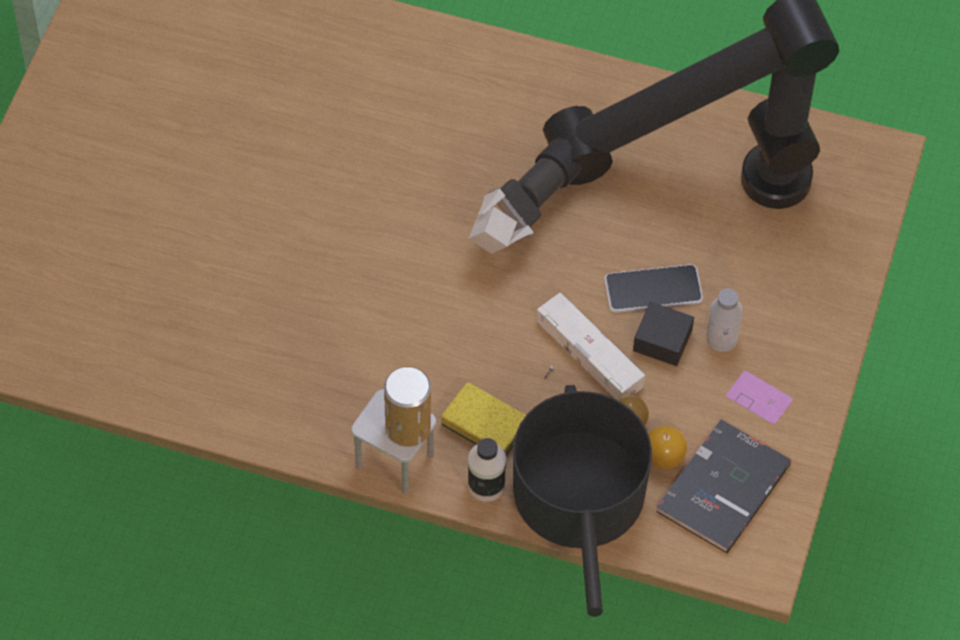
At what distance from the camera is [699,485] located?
439.3cm

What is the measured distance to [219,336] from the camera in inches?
178.54

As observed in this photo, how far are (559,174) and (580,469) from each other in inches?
18.91

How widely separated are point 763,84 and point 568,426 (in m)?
1.522

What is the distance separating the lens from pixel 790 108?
176.18 inches

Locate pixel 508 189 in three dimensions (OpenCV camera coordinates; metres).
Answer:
(0.043, -0.198, 4.559)

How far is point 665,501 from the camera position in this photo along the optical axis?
437.9 cm

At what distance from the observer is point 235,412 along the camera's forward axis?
4.466 meters

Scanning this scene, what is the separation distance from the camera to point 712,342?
4520 mm

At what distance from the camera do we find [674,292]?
4.575 metres

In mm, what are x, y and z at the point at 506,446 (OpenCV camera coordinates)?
(39, 185, 4411)

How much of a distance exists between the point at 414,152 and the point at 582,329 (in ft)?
1.415

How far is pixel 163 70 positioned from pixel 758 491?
118.8 centimetres

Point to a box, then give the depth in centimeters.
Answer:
(590, 347), 449.0 centimeters

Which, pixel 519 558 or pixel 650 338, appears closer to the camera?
pixel 650 338

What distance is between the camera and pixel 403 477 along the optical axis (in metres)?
4.356

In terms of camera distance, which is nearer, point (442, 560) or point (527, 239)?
point (527, 239)

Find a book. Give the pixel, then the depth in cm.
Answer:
(723,486), 439.3 cm

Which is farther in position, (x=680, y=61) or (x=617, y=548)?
(x=680, y=61)
